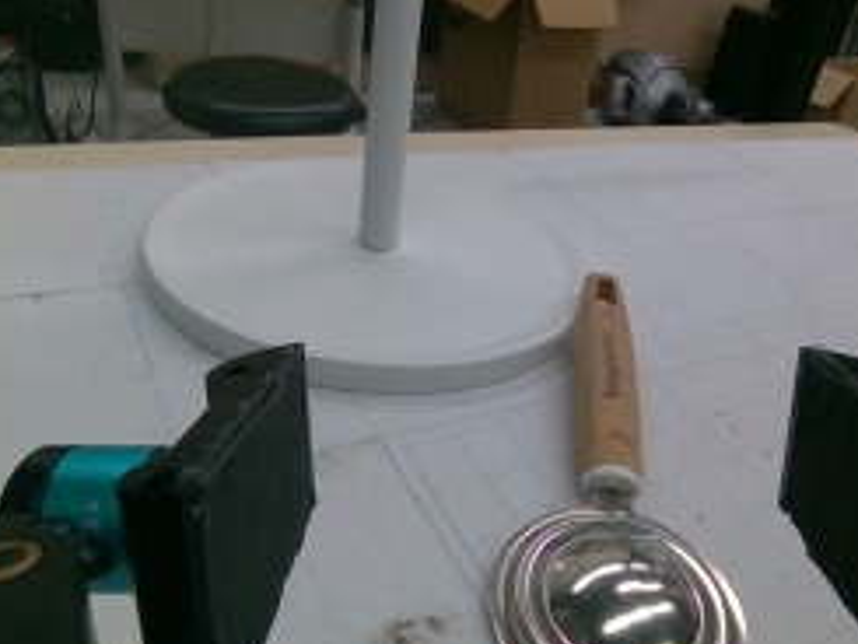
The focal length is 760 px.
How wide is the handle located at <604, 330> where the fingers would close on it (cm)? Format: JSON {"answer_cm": 2.1}
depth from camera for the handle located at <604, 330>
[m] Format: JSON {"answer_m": 0.307}
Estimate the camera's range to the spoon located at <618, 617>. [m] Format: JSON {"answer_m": 0.218}
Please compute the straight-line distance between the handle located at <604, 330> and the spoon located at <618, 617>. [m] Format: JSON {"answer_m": 0.124}
